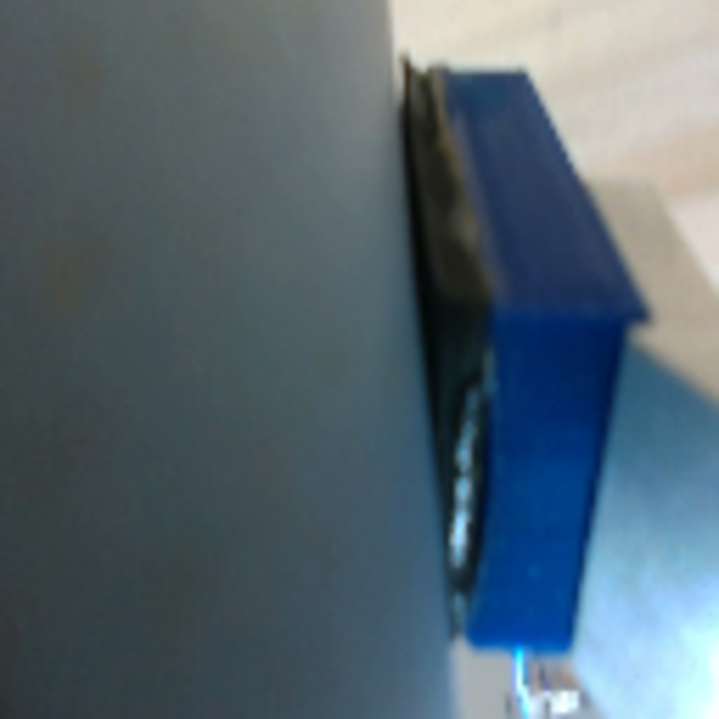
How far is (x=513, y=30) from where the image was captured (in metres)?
0.29

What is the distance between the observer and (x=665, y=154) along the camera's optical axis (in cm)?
33.2

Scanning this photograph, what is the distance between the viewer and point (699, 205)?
35.1cm

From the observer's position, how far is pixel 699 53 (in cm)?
30.3

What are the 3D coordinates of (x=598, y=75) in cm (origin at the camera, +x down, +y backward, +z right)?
(-9.2, -30.6, 10.4)

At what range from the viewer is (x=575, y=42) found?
0.972ft

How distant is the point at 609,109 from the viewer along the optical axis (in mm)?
316

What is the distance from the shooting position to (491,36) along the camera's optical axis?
292 millimetres

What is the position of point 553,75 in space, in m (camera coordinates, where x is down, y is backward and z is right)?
(-0.092, -0.304, 0.084)

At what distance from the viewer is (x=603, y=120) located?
319 mm

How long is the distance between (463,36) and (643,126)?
0.10 metres

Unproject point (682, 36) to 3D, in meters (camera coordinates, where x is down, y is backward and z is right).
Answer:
(-0.103, -0.298, 0.137)

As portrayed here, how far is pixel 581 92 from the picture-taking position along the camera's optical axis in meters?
0.31
